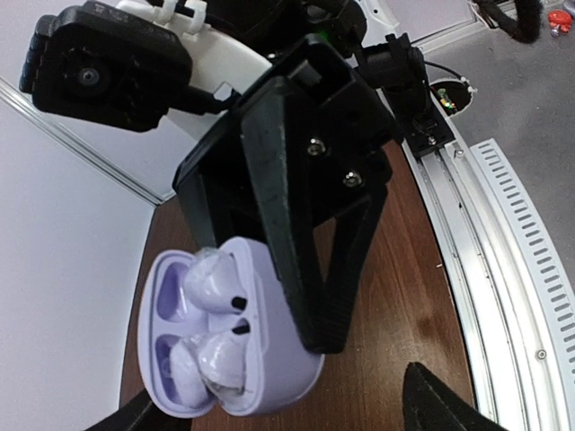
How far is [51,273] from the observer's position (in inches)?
21.52

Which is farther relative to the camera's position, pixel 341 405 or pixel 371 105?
pixel 341 405

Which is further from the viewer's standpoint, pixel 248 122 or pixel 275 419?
pixel 275 419

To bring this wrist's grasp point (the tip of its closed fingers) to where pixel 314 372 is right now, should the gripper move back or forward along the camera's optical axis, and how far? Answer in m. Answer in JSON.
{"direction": "back", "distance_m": 0.021}

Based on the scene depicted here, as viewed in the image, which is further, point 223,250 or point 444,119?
point 444,119

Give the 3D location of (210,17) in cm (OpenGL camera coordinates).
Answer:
(-4.5, 11.0, -13.1)

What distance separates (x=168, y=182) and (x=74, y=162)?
0.977ft

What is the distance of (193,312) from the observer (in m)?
0.077

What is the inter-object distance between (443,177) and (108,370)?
79.3cm

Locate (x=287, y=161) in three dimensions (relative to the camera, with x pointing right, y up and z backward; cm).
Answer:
(-0.2, 1.8, -8.6)

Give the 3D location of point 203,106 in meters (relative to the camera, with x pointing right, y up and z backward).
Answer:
(-0.035, 0.046, -0.107)

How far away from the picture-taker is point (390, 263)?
14.15 inches

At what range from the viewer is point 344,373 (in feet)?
1.059

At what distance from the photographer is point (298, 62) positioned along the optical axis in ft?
0.341

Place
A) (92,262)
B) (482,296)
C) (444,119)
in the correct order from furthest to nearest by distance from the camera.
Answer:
(92,262)
(444,119)
(482,296)

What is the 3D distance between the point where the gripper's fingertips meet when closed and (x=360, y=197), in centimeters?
7.1

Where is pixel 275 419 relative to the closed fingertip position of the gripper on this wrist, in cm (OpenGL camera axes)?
(-2.7, -19.9, -24.3)

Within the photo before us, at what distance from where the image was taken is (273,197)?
3.37 inches

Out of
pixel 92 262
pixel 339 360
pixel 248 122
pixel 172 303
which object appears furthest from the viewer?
pixel 92 262

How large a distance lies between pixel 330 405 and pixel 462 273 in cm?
21.5

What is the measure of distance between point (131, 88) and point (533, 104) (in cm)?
48.4

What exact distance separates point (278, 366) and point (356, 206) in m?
0.070

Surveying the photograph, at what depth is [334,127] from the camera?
0.352 feet

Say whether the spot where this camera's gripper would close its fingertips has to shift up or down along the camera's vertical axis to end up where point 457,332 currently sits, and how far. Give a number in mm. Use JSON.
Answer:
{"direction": "down", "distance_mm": 60}

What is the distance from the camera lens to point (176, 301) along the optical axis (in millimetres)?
79

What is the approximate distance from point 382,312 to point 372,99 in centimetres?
28.2

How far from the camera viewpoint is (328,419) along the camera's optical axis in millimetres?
302
